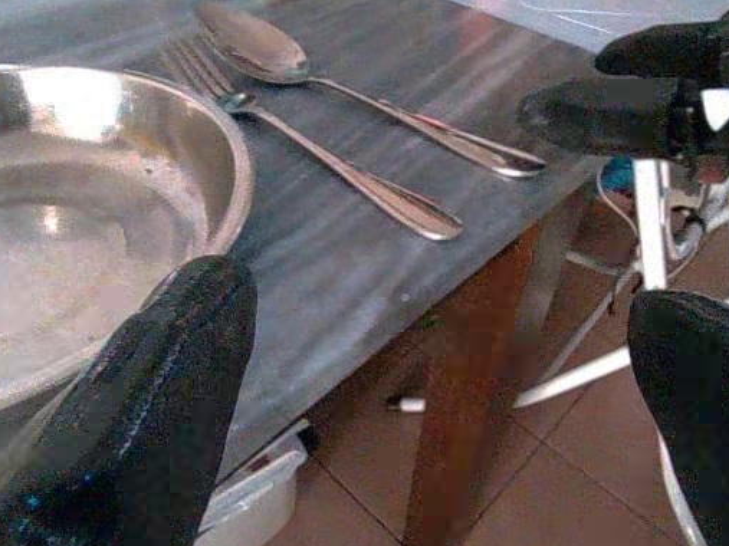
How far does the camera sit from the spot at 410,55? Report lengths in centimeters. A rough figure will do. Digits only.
33
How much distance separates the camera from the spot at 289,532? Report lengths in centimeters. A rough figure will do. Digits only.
86
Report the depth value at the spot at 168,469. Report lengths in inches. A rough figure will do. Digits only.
3
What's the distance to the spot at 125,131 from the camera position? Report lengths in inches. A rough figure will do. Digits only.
9
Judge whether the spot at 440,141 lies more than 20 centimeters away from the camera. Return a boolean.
True
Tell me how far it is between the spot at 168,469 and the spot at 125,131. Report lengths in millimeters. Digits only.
192
